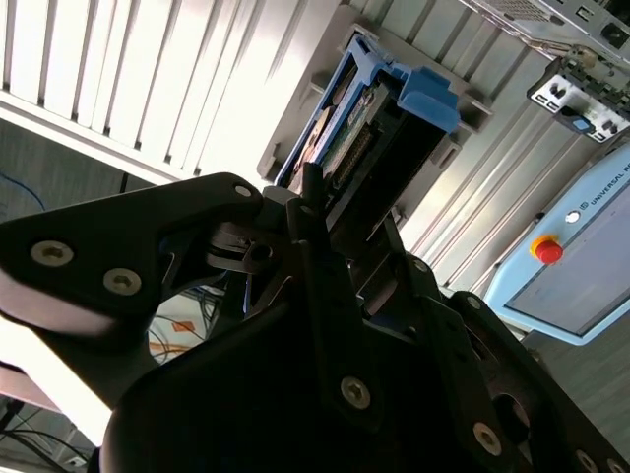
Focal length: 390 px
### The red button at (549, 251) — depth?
48.5 cm

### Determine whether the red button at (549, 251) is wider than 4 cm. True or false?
false

